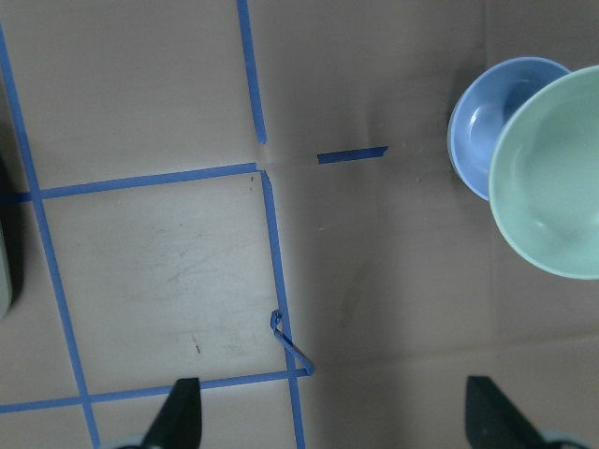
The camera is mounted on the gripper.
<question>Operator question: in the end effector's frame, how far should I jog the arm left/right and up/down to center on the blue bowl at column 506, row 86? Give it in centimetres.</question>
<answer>Right by 18.7 cm; up by 16.5 cm.</answer>
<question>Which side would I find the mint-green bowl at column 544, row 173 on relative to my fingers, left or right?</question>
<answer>Right.</answer>
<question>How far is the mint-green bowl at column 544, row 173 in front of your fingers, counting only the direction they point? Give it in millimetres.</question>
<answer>195 mm.</answer>
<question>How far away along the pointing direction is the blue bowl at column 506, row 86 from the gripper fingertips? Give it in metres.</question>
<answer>0.278 m.</answer>
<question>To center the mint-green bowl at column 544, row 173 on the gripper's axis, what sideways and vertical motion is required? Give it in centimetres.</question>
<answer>Right by 18.2 cm; up by 8.0 cm.</answer>
